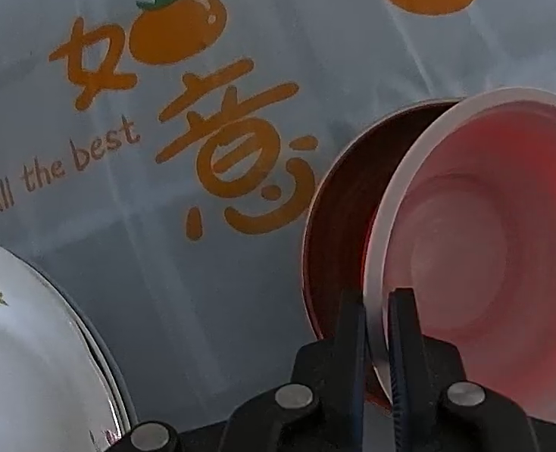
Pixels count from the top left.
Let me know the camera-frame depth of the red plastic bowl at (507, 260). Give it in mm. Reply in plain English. Close to 175 mm.
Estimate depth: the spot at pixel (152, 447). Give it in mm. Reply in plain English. That's 72 mm.
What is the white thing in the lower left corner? Stacked white dishes
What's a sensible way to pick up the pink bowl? Pinch its rim gently
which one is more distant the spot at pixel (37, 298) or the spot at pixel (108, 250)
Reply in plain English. The spot at pixel (108, 250).
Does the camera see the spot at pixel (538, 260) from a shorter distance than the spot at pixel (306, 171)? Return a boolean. true
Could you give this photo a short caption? Gripper at a pink bowl's rim
